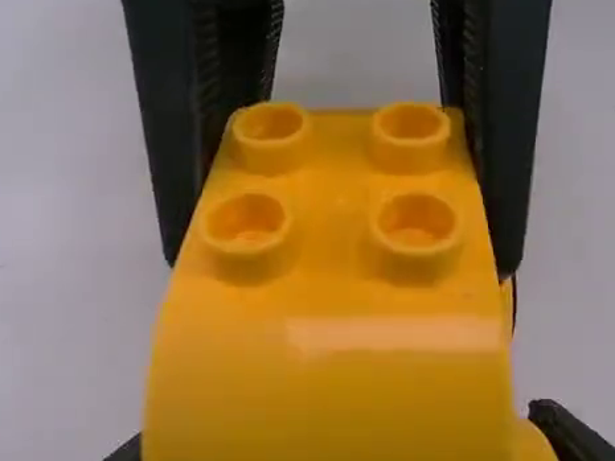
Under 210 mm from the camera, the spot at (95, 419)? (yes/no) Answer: yes
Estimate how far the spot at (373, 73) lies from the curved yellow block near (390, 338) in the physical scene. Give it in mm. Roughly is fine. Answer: 149
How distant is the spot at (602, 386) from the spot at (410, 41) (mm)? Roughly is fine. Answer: 139
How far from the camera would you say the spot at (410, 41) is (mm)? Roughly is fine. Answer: 192
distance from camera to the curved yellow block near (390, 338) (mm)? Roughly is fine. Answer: 48
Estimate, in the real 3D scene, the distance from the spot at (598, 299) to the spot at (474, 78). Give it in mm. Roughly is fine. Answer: 78
